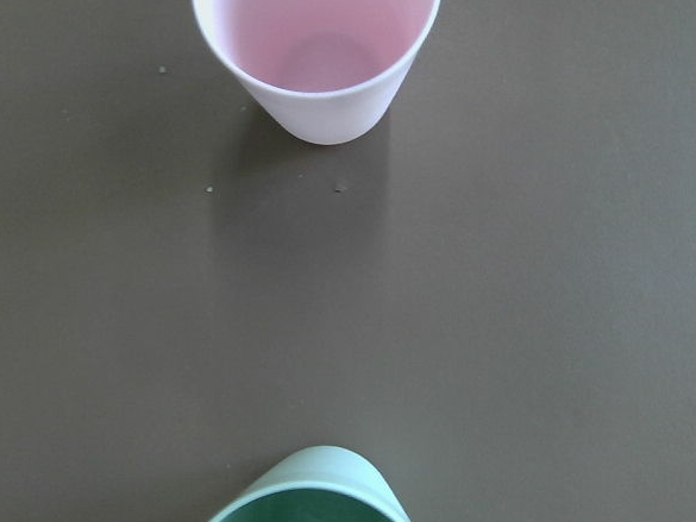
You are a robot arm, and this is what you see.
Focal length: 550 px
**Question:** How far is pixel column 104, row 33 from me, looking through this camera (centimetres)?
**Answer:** Looks like 25.5 cm.

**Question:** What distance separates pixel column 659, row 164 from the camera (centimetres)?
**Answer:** Around 24.3 cm.

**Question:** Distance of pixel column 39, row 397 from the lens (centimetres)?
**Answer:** Maybe 24.0 cm.

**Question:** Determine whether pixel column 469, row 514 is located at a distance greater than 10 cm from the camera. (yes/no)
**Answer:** yes

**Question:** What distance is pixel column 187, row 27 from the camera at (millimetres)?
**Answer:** Depth: 254 mm.

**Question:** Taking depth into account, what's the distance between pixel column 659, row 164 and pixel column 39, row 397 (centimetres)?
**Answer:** Roughly 29.1 cm.

